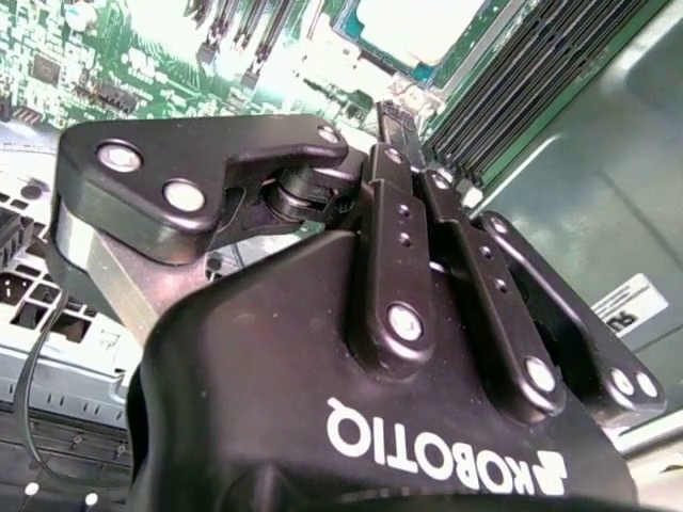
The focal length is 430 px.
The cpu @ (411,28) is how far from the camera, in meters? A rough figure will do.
0.18 meters

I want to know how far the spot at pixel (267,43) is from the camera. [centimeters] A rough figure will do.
19 centimeters

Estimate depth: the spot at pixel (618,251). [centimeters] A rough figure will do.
16 centimeters

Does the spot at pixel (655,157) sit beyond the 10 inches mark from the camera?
Nope

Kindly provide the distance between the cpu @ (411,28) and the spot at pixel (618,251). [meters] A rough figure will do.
0.12 meters

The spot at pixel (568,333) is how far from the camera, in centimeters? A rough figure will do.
9 centimeters

